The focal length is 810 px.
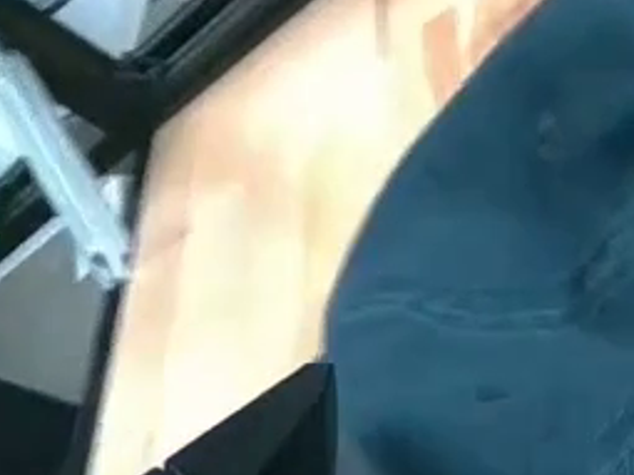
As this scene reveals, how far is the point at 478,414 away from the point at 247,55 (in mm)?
385

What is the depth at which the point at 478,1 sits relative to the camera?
322 mm

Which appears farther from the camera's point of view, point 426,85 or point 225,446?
point 426,85

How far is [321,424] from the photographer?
93mm

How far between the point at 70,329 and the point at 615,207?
2727 mm

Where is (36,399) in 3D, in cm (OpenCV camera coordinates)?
(-67.4, 39.6, 206.8)

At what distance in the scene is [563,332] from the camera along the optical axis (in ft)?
0.382

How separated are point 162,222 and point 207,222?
50mm

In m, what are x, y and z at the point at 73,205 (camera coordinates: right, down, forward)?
(-0.131, -0.017, 0.466)

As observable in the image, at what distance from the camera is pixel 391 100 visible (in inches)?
13.30

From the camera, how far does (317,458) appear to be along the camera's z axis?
0.091 meters

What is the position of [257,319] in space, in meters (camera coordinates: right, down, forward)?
(-0.023, 0.034, 0.336)

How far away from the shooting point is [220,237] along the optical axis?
1.290 feet

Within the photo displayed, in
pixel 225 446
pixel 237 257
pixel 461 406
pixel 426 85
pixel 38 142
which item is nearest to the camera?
pixel 225 446

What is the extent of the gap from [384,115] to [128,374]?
17.7 cm

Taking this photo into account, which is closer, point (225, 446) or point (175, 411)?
point (225, 446)

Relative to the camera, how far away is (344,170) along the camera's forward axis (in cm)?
33.9

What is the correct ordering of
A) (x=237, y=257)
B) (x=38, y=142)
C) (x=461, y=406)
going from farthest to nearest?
(x=38, y=142) → (x=237, y=257) → (x=461, y=406)

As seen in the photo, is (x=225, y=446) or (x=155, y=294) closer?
(x=225, y=446)

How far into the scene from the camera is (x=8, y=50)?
1.543ft

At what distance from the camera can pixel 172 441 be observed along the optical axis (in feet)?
1.124

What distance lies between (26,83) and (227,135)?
11.9cm

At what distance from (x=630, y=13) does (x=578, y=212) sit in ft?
0.115
